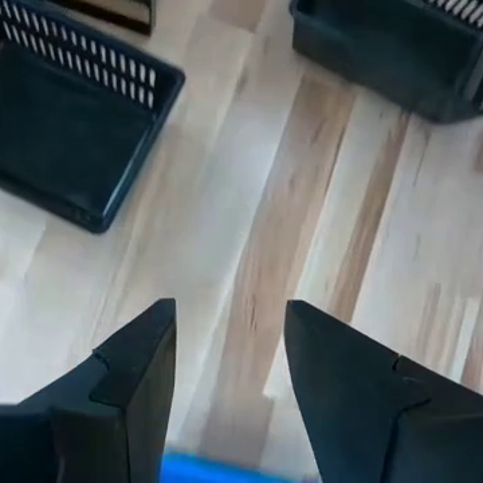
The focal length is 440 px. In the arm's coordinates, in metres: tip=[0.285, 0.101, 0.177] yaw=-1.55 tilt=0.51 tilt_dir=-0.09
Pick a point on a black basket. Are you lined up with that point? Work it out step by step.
Black basket: pixel (30, 99)
Spot straight below the gripper: (198, 316)
Error right in the image ~ -0.121 m
Error up in the image ~ 0.155 m
Image right, in the arm's axes = (cos(yaw), sin(yaw)) = (cos(-1.55), sin(-1.55)) = (0.021, -1.000)
Image up, in the arm's axes = (-sin(yaw), cos(yaw)) = (1.000, 0.021)
Move = error right * image right + error up * image up = -0.121 * (0.021, -1.000) + 0.155 * (1.000, 0.021) = (0.152, 0.124) m
Target = tip + move = (0.285, 0.101) + (0.152, 0.124) = (0.437, 0.225) m
Length of the move = sqrt(0.152**2 + 0.124**2) = 0.196 m
Lined up (within 0.02 m)? 0.196 >= 0.02, so no
